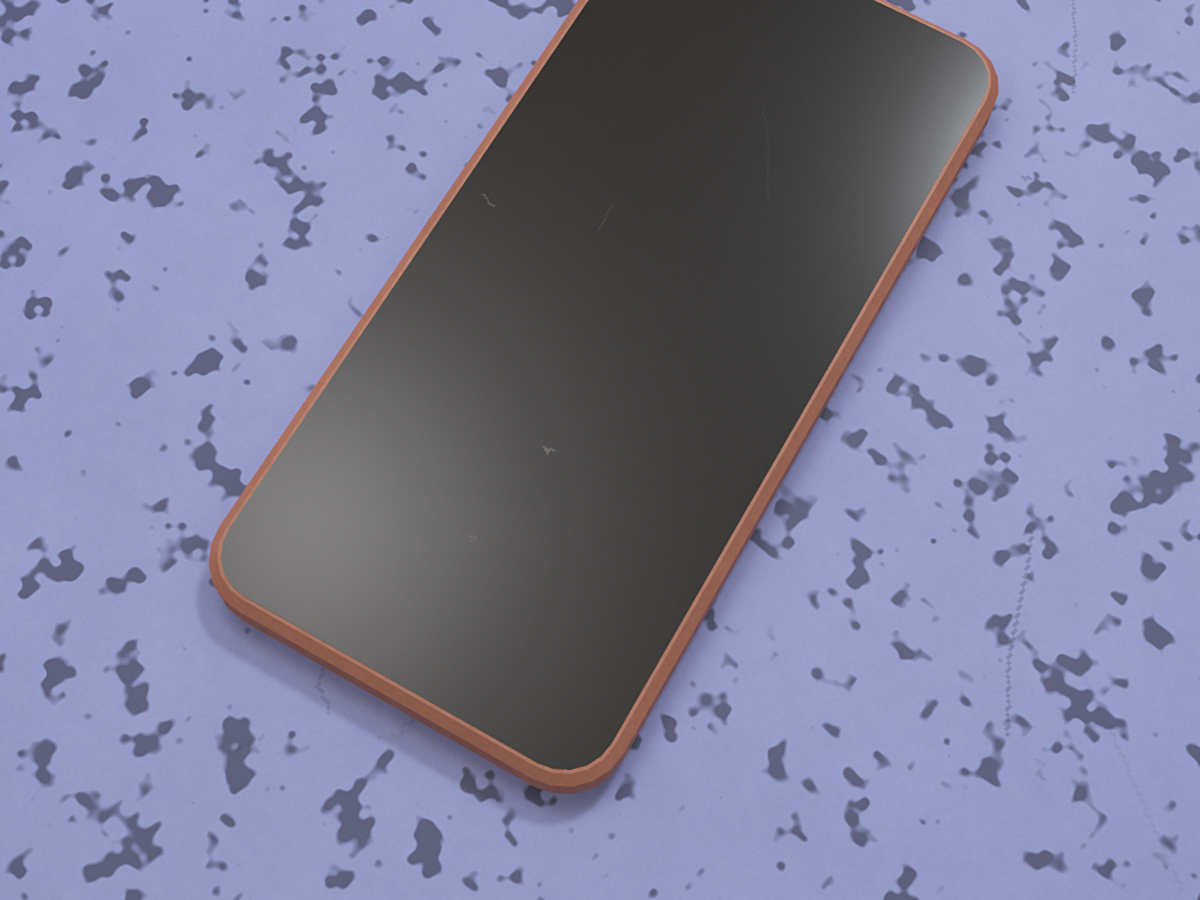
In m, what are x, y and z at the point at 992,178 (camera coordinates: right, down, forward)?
(0.064, -0.044, 0.324)

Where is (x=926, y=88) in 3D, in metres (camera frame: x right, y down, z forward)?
(0.053, -0.059, 0.321)

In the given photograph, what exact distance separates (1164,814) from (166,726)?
145mm

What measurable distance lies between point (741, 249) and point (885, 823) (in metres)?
0.090

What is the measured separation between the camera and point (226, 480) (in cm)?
30.2

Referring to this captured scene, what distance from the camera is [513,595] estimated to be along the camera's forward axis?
0.943 feet

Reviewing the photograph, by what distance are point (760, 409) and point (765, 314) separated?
1.6 cm

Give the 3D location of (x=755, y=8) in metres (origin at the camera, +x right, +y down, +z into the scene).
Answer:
(0.026, -0.073, 0.326)

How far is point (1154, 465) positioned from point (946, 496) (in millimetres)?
33

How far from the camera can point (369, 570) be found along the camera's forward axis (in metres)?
0.289

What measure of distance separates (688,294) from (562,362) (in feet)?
0.074

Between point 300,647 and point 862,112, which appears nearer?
point 300,647

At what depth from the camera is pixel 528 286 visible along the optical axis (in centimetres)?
30.6

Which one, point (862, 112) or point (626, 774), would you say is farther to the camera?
point (862, 112)

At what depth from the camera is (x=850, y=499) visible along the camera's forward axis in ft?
0.994

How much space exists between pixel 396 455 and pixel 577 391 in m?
0.029

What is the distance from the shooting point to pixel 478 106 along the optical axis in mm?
328

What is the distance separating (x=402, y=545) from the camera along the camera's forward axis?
0.290 meters

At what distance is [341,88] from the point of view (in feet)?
1.077

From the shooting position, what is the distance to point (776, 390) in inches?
11.83
